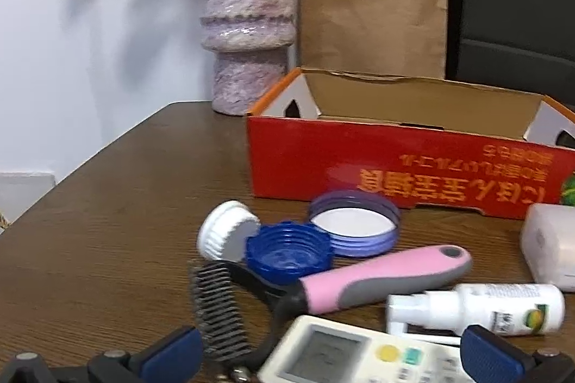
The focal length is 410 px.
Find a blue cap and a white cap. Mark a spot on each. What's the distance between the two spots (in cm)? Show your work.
Blue cap: at (288, 252), depth ≈ 24.1 cm
White cap: at (226, 227), depth ≈ 23.5 cm
Difference in the image plane ≈ 4.0 cm
Depth difference = 24.1 − 23.5 = 0.6 cm
Total distance = √(difference in the image plane² + depth difference²) = √(4.0² + 0.6²) = 4.0 cm
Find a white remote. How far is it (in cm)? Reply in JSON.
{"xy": [367, 369], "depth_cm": 17.2}
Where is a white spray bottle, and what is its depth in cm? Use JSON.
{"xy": [487, 307], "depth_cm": 19.6}
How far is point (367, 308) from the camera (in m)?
0.23
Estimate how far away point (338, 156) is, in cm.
30.8
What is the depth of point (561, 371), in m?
0.08
